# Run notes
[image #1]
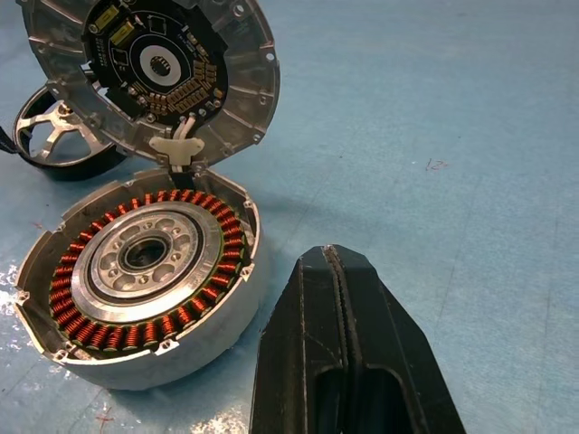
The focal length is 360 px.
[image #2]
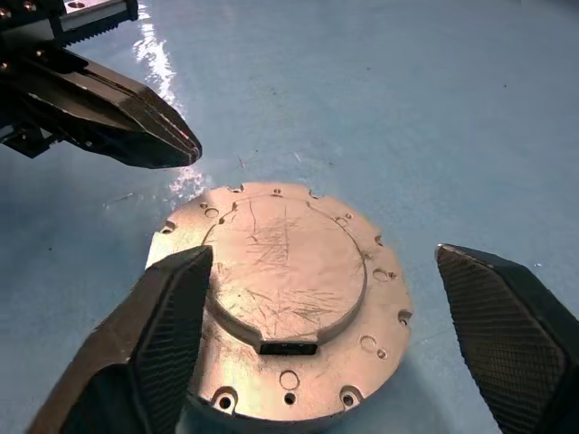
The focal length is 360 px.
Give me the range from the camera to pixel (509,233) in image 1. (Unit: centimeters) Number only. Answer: 16.8
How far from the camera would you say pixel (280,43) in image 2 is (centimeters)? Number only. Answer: 35.4
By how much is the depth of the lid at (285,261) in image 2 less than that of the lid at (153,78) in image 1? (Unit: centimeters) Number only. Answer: 3.4
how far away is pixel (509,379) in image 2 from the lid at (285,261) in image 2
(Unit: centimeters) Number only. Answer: 6.6
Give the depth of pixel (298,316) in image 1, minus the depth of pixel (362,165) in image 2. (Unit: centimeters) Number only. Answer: -17.0
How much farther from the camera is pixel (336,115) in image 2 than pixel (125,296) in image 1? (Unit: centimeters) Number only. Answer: 13.9
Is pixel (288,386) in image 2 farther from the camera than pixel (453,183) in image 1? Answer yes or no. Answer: No
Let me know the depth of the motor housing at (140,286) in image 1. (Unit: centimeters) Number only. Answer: 13.9
